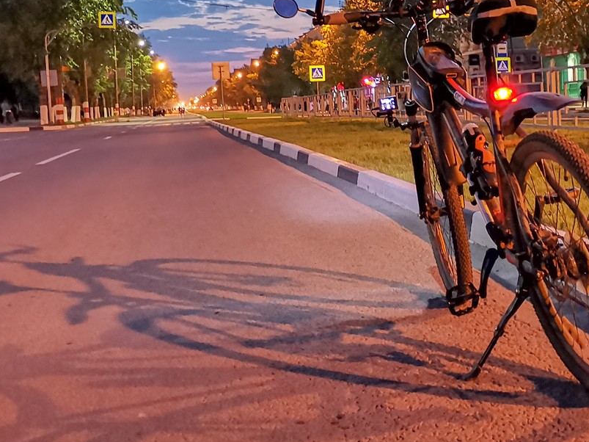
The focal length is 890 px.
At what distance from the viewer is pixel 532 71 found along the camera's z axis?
15876 millimetres

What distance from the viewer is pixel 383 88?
26247 mm

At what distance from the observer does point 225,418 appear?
3.19 metres

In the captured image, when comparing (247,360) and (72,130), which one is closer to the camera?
(247,360)

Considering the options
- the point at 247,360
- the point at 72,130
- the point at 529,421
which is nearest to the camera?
the point at 529,421

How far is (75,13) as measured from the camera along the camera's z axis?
56004 millimetres

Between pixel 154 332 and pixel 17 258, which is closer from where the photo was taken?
pixel 154 332

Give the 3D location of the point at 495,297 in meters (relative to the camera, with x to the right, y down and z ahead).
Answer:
(1.10, 0.42, 4.83)

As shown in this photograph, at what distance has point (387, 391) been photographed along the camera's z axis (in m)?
3.34

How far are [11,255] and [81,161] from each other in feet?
36.4

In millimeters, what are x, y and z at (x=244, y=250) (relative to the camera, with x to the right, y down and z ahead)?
(-353, 205, 6555)

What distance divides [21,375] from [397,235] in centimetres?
371

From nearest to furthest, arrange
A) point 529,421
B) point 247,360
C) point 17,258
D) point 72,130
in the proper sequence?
point 529,421 < point 247,360 < point 17,258 < point 72,130

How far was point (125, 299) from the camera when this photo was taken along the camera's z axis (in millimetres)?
5106

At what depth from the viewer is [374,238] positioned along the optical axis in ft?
22.5

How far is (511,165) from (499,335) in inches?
25.6

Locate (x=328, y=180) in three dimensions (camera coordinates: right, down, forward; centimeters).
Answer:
(48, -56, 1215)

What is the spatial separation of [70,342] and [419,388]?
178 centimetres

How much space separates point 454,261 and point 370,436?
4.78 ft

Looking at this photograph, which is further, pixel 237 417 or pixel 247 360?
pixel 247 360

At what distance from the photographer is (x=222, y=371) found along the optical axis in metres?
3.71

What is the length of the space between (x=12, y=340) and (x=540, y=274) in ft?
8.30

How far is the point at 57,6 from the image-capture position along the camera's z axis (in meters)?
55.4
